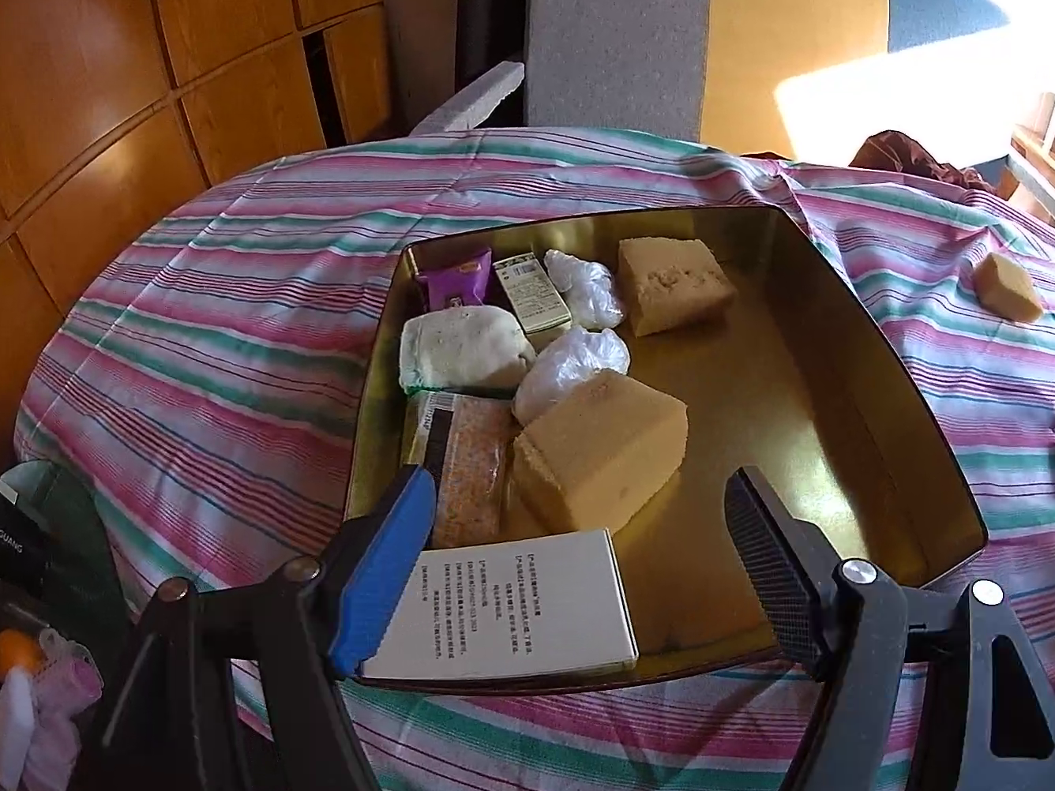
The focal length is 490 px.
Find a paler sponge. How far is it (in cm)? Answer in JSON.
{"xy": [671, 283], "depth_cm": 30.3}
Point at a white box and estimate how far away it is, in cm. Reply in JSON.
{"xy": [518, 602], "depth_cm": 14.7}
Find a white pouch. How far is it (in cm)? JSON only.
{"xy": [455, 350], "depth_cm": 26.0}
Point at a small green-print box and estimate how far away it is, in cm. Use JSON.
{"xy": [534, 294], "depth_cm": 30.2}
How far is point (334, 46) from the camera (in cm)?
87.9
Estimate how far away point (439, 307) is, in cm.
30.7
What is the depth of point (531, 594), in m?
0.149
